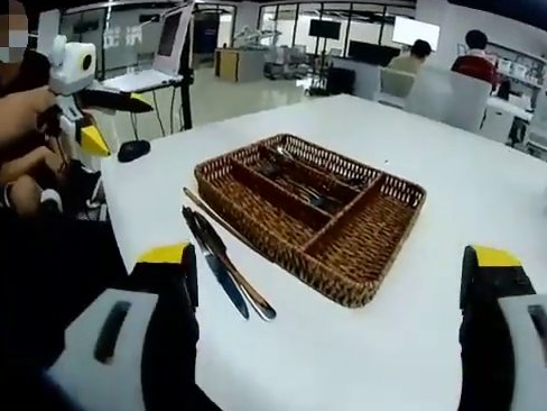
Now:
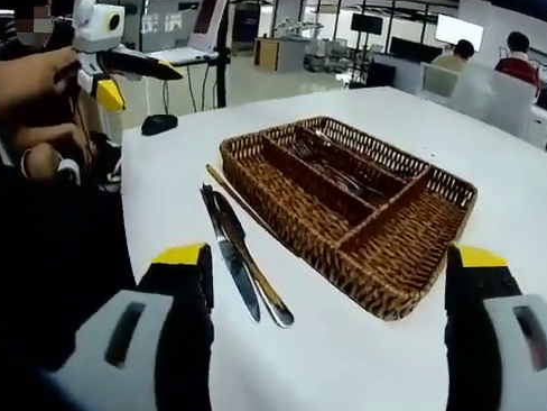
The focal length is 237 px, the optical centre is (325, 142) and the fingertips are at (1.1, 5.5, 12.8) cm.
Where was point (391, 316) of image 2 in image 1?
[354, 304]
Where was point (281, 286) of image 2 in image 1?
[261, 288]
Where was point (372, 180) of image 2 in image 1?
[330, 190]
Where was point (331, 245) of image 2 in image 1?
[297, 249]
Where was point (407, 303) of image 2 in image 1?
[364, 292]
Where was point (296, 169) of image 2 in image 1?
[262, 185]
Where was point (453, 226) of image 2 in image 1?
[404, 225]
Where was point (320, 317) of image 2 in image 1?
[294, 310]
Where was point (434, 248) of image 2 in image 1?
[388, 245]
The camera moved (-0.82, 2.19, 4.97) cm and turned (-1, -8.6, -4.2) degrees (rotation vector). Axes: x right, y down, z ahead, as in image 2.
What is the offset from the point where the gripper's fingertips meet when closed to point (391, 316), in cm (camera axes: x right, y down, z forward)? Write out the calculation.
Same point in image 1: (354, 304)
Lens distortion: too large to triangulate
Depth ~ 17.5 cm
Right of the camera ~ 6.3 cm
Down from the camera ~ 16.5 cm
From the fingertips = (right, down, depth) - fingertips = (6.3, 16.5, 17.5) - (1.1, 5.5, 12.8) = (5.2, 11.0, 4.7) cm
Is that point where the fingertips would close? no
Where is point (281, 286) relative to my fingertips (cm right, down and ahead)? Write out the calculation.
Same point in image 1: (261, 288)
Lens distortion: too large to triangulate
Depth ~ 20.6 cm
Right of the camera ~ -4.5 cm
Down from the camera ~ 14.7 cm
From the fingertips = (right, down, depth) - fingertips = (-4.5, 14.7, 20.6) - (1.1, 5.5, 12.8) = (-5.6, 9.2, 7.8) cm
Is that point where the fingertips would close? no
